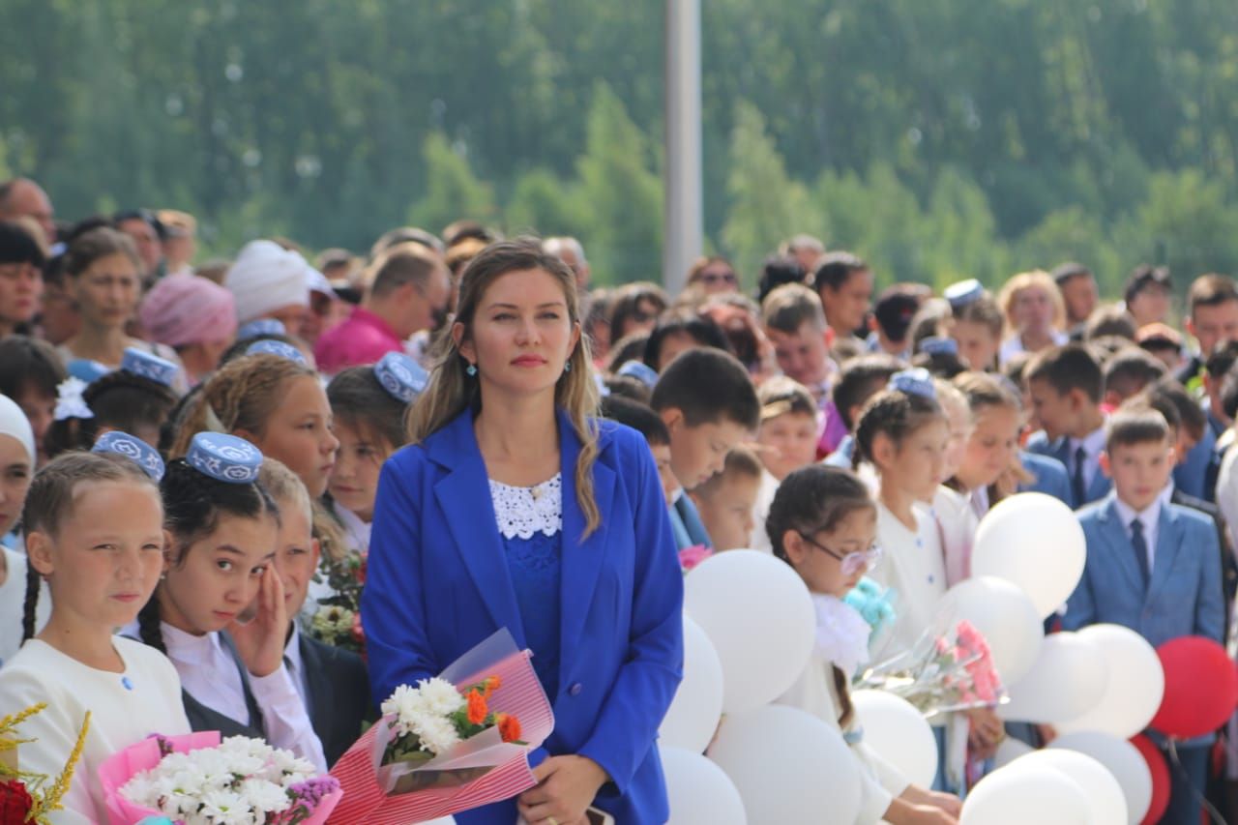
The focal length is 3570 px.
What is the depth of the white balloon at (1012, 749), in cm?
1123.3
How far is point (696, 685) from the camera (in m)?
7.945
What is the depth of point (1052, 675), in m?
11.308
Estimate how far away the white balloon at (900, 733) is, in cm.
944.0
